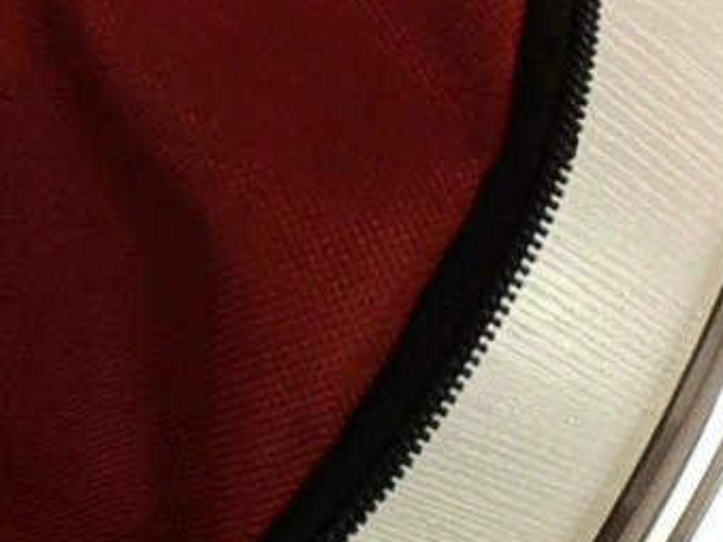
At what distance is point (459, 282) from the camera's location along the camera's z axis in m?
0.084

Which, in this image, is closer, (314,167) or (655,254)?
(314,167)

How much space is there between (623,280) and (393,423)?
13.7 cm

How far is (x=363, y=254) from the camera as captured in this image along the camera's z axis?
0.286 feet

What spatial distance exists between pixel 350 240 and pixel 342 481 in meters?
0.029

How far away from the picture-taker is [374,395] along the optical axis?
8.4cm

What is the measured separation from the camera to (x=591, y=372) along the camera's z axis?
0.654 feet

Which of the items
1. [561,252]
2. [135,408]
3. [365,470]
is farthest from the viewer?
[561,252]

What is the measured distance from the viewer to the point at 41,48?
0.403 ft

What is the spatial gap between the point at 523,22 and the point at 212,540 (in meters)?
0.078

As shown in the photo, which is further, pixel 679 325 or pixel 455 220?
pixel 679 325

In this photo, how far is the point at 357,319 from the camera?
8.6 centimetres

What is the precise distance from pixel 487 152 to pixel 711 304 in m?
0.155

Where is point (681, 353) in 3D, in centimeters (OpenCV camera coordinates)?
(9.8, 2.5, 20.7)

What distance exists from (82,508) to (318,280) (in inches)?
2.48

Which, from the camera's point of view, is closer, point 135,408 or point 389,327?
point 389,327

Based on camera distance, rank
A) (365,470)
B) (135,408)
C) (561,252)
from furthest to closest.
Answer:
(561,252), (135,408), (365,470)

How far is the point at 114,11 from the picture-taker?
4.45 inches

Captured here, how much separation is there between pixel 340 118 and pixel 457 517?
0.448 ft

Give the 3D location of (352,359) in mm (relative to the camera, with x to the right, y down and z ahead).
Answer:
(-1, 10, 85)

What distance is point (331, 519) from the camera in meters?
0.083

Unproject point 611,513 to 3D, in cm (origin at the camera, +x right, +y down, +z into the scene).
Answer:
(7.7, 7.3, 20.6)

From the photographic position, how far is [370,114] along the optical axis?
9.3 cm
